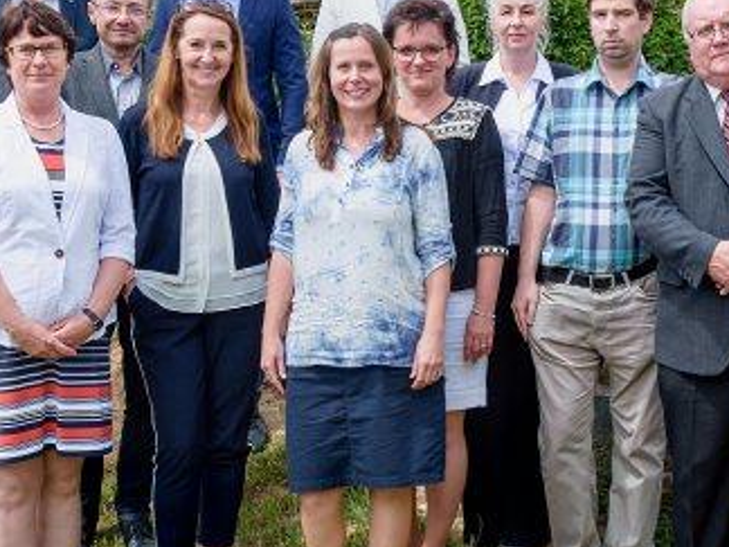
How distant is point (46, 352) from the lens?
13.0 feet

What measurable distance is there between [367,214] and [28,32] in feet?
3.53

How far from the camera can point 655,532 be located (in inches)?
193

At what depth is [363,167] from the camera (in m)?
4.05

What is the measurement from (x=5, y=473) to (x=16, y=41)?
1206 millimetres

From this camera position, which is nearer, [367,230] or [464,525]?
[367,230]

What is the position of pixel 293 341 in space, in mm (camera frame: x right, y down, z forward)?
(-201, 193, 4089)

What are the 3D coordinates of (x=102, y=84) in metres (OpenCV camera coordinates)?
(-0.85, -0.62, 4.62)

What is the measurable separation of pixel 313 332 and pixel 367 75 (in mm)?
756

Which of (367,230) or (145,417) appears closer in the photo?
(367,230)

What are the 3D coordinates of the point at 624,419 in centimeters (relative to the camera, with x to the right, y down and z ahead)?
(83, 47, 439)

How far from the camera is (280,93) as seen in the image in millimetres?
5454

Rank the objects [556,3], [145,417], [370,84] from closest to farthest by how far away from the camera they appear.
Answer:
[370,84] < [145,417] < [556,3]

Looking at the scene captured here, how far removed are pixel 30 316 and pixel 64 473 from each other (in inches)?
19.7

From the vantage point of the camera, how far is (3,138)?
3.98 meters

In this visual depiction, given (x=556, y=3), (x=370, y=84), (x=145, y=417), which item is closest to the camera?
(x=370, y=84)

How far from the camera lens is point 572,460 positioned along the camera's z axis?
4469 millimetres

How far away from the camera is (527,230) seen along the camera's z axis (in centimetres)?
438

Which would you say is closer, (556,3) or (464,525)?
(464,525)

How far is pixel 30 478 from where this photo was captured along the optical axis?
4.09 meters

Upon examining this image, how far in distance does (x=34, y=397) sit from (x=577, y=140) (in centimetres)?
176

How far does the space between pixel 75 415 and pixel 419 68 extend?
1422 mm

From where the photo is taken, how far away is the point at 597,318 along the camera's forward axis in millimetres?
4284
